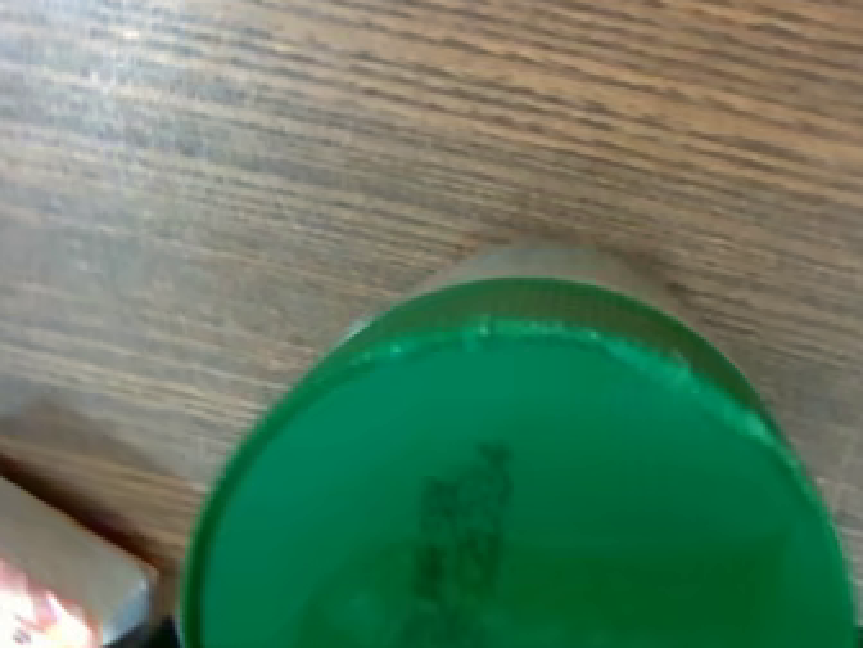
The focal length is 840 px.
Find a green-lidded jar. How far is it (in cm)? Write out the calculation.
Pixel: (522, 610)
Endpoints: (196, 536), (833, 536)
Span in pixels = 833 - 196 = 637 px
Physical span: about 5.6 cm
Distance from the camera = focal length * physical span / span in pixels = 840 * 5.6 / 637 = 7.4 cm
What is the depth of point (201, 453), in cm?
17.0
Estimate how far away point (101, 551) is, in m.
0.168
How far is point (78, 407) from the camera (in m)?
0.171
